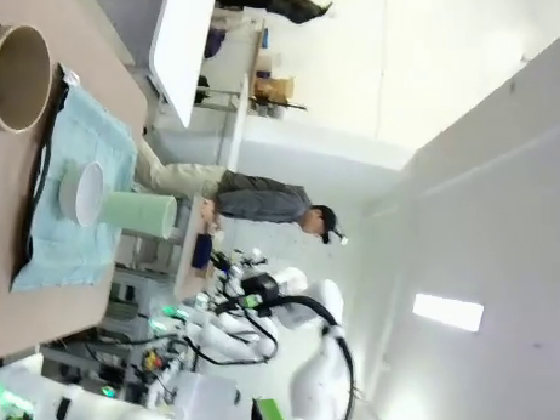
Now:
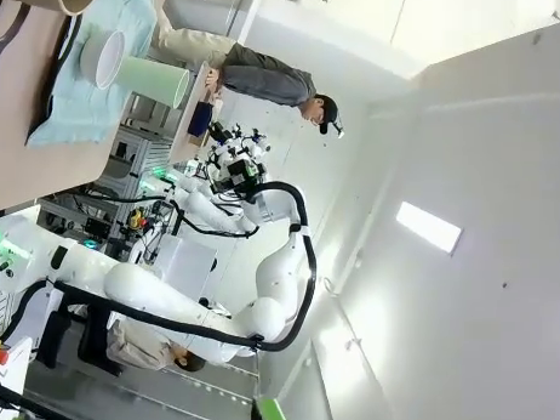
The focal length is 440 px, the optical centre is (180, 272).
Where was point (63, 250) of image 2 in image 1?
[66, 401]
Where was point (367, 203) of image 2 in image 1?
[383, 304]
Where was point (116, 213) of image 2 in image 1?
[130, 356]
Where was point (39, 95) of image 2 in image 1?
[18, 237]
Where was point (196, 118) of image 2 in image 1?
[198, 251]
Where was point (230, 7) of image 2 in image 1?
[216, 136]
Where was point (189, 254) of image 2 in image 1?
[210, 388]
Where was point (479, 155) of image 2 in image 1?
[483, 227]
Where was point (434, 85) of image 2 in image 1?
[425, 169]
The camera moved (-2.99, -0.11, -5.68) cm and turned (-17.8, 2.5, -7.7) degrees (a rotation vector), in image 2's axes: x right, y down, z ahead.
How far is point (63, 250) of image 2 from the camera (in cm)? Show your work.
In image 1: (66, 401)
Lens distortion: too large to triangulate
Depth by eye ≈ 102.1 cm
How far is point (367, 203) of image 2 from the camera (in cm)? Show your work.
In image 1: (383, 304)
Lens distortion: too large to triangulate
Depth by eye ≈ 387.6 cm
